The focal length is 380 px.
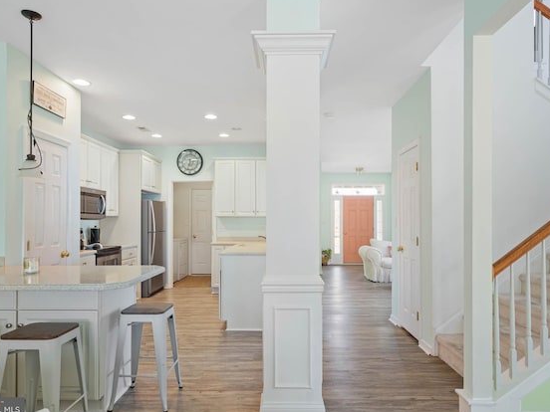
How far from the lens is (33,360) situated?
7.17ft

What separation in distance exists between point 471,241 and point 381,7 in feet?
5.32

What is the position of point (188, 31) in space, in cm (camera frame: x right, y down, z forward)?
(-65, -133, 288)

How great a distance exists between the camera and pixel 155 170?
22.5 feet

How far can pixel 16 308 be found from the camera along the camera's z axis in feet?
7.71

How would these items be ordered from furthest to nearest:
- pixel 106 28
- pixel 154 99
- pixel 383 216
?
pixel 383 216, pixel 154 99, pixel 106 28

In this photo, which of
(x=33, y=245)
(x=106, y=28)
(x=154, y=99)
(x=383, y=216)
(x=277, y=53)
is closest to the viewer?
(x=277, y=53)

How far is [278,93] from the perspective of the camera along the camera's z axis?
2.25m

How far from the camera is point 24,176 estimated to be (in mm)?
2970

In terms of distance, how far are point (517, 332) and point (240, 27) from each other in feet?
9.88

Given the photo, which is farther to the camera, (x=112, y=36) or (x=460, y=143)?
(x=460, y=143)

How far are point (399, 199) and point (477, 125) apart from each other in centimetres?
231

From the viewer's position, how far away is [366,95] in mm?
4313

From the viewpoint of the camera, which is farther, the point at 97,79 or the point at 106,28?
the point at 97,79

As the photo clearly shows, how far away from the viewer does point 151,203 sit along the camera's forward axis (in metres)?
6.33

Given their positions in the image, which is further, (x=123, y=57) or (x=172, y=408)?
(x=123, y=57)

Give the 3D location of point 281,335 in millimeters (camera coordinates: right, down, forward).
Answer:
(38, 766, 2229)

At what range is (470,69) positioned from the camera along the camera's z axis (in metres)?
2.31

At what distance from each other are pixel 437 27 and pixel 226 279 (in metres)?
3.19

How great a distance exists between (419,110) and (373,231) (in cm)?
741

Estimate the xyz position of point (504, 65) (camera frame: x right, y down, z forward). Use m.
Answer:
(1.95, -1.19, 3.22)

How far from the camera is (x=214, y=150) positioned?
710 cm

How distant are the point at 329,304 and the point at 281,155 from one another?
3.96 metres
